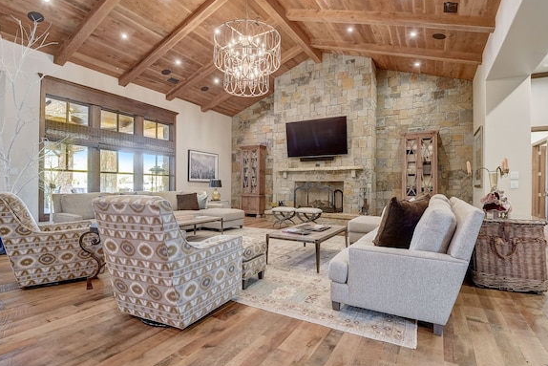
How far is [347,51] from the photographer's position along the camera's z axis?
6714mm

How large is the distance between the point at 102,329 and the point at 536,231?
12.1ft

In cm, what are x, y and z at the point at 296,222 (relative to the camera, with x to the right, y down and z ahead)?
(57, 102, 749)

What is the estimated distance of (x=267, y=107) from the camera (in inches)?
368

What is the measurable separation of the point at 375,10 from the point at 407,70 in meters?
2.95

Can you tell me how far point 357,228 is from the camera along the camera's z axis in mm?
4240

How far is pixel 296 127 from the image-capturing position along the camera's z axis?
7.92 m

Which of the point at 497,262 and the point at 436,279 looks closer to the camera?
the point at 436,279

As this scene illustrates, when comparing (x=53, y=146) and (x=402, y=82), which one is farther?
(x=402, y=82)

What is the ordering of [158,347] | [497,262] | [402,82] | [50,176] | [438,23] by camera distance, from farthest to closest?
[402,82]
[50,176]
[438,23]
[497,262]
[158,347]

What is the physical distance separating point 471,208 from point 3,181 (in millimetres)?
6343

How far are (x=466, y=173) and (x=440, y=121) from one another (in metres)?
1.31

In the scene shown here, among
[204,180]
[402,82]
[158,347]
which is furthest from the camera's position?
[204,180]

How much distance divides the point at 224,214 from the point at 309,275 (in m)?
3.01

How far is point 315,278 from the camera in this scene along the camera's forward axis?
3066mm

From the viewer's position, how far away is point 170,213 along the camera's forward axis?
1752mm

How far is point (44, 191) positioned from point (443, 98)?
8.48 m

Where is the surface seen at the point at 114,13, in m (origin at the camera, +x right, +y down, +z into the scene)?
(-2.64, -2.78, 4.80)

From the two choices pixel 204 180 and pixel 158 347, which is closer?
pixel 158 347

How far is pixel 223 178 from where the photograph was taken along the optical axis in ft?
31.3

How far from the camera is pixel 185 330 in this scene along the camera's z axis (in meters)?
1.96

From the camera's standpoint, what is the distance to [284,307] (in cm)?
236

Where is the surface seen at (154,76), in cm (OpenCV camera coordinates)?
(-280, -247, 679)
